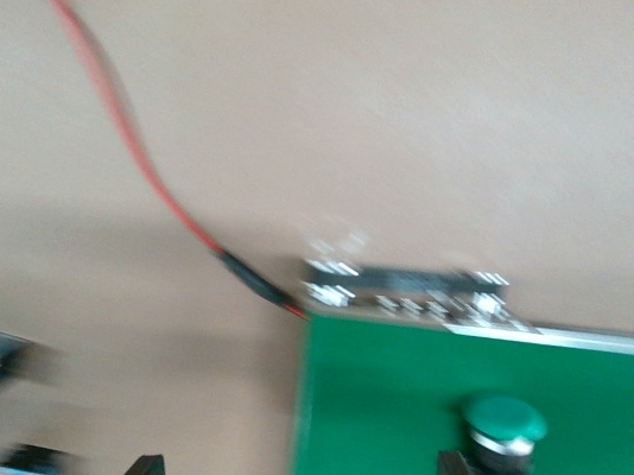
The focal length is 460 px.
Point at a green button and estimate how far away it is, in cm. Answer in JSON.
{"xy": [501, 417], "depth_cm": 26.1}
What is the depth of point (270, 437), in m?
0.346
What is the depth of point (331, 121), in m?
0.295
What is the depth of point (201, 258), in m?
0.313
